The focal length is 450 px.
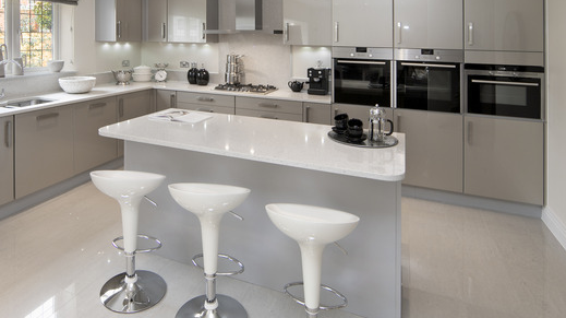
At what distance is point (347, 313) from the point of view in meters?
2.60

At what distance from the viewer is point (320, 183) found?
257 cm

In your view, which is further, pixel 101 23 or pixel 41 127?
pixel 101 23

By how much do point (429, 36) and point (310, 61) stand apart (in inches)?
60.7

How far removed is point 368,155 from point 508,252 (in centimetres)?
177

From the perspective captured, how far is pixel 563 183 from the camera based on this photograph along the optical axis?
12.1 feet

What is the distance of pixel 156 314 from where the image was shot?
2503mm

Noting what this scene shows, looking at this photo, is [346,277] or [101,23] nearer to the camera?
[346,277]

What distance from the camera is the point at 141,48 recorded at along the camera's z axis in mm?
6307

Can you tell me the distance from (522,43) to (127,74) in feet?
14.8

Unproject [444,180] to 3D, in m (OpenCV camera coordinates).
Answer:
(1.57, 0.21, 4.52)

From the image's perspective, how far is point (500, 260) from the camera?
3.35m

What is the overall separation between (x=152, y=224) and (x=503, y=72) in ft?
10.9

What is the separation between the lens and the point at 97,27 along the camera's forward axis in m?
5.36

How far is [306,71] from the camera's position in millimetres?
5531

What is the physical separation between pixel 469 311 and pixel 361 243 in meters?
0.78

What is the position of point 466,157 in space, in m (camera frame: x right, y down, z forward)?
(1.73, -0.01, 4.40)

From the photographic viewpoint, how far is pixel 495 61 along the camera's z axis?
415 centimetres

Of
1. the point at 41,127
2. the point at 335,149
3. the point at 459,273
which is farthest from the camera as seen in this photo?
the point at 41,127

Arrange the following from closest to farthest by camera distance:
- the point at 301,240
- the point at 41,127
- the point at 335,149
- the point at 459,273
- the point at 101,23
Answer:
the point at 301,240, the point at 335,149, the point at 459,273, the point at 41,127, the point at 101,23

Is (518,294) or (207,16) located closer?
(518,294)

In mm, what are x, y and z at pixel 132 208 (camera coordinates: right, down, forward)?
(-869, 283, 2526)

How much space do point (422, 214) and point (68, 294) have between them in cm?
308
